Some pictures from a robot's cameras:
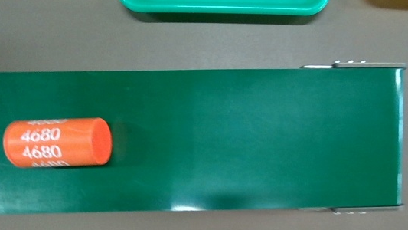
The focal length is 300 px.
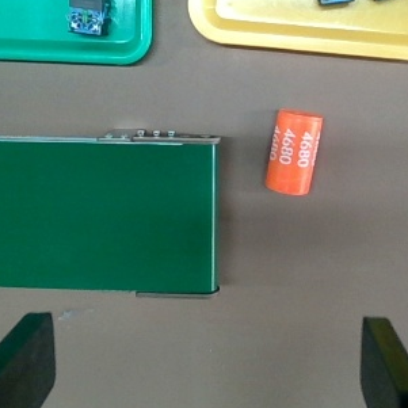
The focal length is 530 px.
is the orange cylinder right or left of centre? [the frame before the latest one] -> left
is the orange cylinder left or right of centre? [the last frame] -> right
